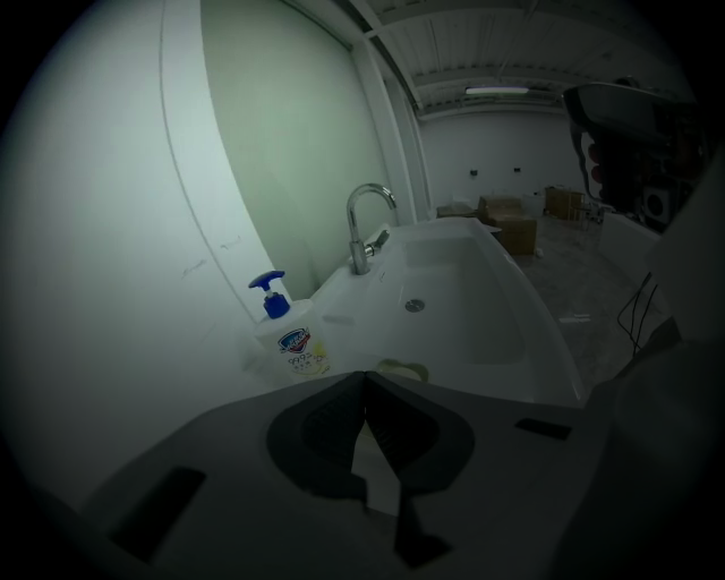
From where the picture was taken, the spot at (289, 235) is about 0.53 m away.
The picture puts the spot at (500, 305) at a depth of 0.33 m.
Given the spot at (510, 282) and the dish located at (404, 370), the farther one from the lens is the spot at (510, 282).
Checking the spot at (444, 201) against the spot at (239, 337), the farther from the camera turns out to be the spot at (444, 201).
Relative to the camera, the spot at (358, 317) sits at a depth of 0.38 m.
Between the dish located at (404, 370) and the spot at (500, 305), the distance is 0.28 m.
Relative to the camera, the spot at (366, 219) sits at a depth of 1.07 m.
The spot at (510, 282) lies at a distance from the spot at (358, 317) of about 0.36 m.
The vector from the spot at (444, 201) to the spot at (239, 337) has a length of 4.55 m.
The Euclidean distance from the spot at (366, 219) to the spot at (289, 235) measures 0.65 m.
